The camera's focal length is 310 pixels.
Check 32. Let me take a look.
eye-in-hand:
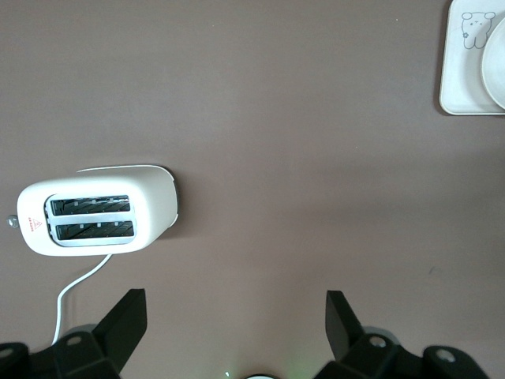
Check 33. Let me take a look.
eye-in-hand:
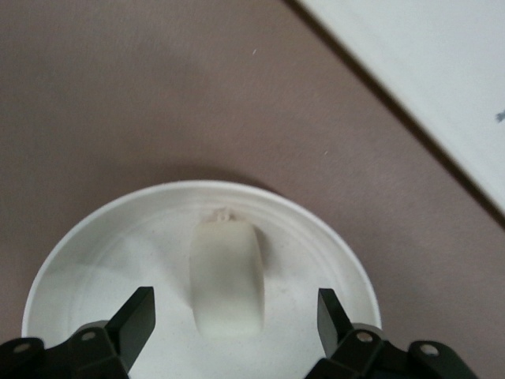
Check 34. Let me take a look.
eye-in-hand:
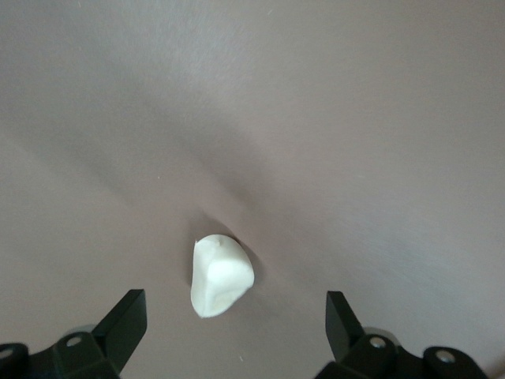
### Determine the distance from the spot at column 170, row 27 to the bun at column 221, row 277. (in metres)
Estimated: 0.187 metres.

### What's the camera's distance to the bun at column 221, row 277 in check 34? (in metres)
The camera is 0.233 metres from the bun at column 221, row 277 in check 34.

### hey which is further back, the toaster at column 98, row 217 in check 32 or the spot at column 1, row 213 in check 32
It would be the spot at column 1, row 213 in check 32.

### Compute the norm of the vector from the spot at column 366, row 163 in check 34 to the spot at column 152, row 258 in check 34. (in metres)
Roughly 0.188 metres in a straight line.

